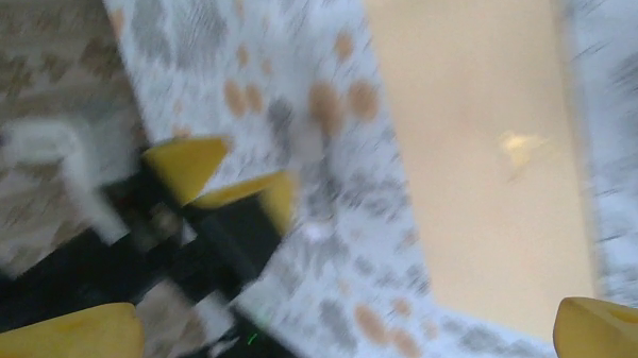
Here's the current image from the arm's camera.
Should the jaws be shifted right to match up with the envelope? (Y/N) Y
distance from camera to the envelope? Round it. ~21 cm
